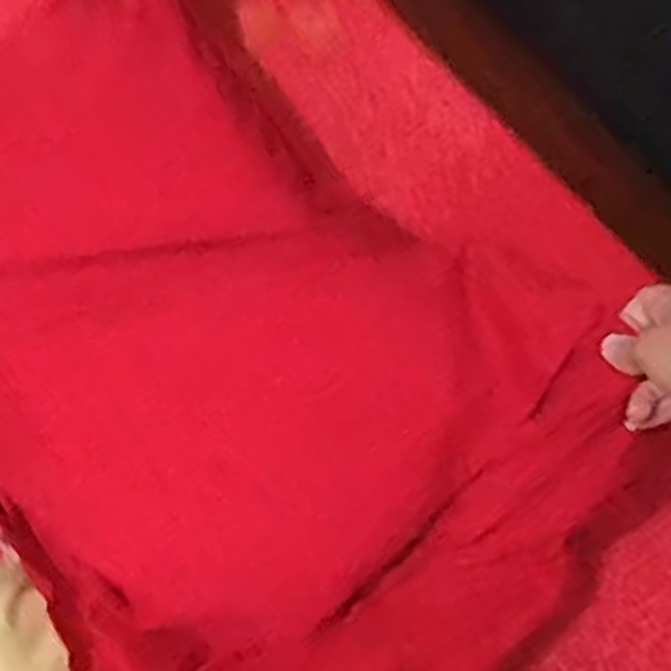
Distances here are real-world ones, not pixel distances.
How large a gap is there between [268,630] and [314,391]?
0.599 ft

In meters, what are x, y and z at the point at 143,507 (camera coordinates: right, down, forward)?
(-0.145, 0.129, 0.664)

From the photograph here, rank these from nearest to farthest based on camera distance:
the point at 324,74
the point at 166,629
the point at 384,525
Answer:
the point at 166,629
the point at 384,525
the point at 324,74

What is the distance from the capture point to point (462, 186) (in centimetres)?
80.8

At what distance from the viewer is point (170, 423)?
69.3 centimetres

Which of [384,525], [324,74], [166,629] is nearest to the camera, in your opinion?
[166,629]

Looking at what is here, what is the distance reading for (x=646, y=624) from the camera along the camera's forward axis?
72.8 cm

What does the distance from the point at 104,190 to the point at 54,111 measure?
0.252 ft

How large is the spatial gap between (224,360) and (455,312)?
0.595 feet

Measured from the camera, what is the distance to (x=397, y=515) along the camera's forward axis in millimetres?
676

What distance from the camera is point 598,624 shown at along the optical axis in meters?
0.727

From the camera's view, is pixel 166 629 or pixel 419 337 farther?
pixel 419 337

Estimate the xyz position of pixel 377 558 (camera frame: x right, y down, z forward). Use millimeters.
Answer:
(28, 163, 666)

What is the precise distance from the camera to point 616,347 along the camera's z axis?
0.590m

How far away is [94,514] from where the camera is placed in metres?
0.659

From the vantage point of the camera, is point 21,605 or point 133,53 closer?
point 21,605

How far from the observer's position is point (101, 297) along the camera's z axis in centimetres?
71.2

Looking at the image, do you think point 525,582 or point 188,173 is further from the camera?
point 188,173

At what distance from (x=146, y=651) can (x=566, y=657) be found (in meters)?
0.329

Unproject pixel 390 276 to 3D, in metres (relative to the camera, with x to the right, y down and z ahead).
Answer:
(0.040, -0.045, 0.709)

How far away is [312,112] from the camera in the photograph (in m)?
0.836

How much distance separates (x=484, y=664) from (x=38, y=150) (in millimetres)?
516

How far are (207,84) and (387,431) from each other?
31.0 centimetres
